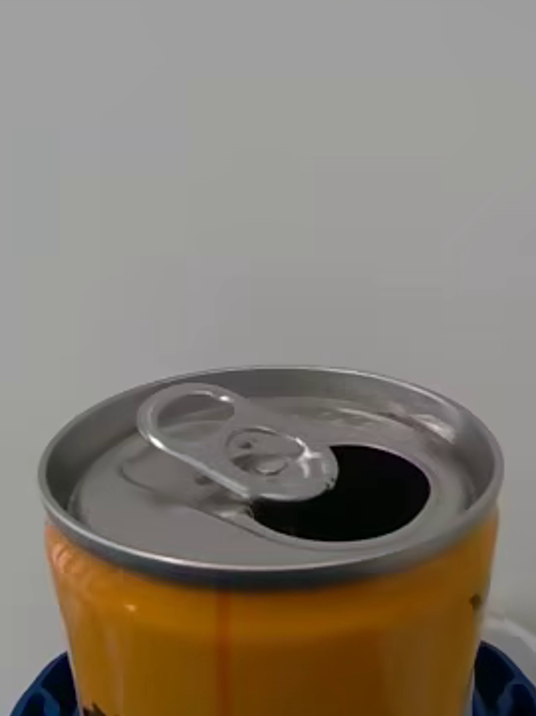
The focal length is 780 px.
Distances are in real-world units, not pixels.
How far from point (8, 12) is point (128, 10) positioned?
78 mm

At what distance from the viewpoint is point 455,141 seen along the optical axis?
1.085 feet

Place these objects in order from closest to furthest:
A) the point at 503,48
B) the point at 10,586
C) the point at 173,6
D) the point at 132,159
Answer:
the point at 503,48 < the point at 173,6 < the point at 132,159 < the point at 10,586

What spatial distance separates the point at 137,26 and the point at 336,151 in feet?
0.399

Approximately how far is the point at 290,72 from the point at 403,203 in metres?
0.080

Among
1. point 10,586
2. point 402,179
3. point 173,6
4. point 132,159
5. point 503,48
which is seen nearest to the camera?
point 503,48

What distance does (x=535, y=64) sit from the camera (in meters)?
0.310

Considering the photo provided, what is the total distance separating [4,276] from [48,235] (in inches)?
1.87

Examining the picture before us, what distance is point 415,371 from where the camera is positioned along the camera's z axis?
0.358 meters

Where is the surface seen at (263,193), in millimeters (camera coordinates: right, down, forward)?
(-2, -79, 380)

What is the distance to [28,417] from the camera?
1.634 ft

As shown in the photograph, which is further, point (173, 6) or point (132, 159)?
point (132, 159)

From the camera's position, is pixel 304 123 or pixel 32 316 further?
pixel 32 316

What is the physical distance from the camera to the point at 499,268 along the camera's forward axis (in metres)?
0.331

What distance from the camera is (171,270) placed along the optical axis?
0.417m

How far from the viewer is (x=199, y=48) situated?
37.5 centimetres

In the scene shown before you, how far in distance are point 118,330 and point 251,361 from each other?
87 mm

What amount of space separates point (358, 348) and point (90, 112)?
191 millimetres

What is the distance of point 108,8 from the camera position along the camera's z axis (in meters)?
0.393

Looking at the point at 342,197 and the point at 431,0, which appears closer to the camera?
the point at 431,0

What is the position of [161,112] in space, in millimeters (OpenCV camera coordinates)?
(-53, -123, 395)

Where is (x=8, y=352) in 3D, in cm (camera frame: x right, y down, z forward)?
(-16.3, -0.3, 49.3)

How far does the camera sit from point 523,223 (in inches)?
12.70
